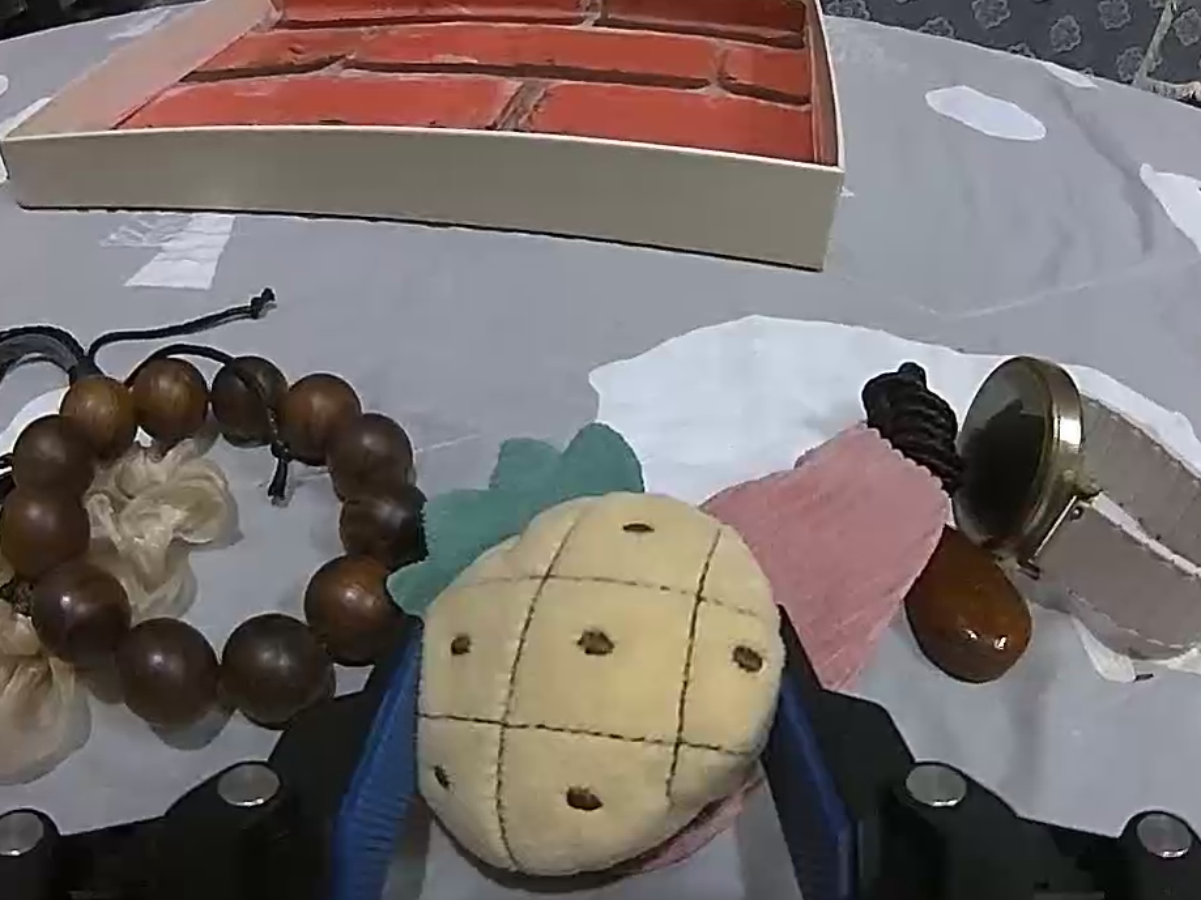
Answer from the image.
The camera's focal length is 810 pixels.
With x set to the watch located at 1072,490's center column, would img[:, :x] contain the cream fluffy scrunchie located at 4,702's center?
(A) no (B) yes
B
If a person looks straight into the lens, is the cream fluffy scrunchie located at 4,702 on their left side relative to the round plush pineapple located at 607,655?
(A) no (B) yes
A
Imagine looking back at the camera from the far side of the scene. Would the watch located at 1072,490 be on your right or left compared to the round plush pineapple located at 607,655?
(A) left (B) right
A
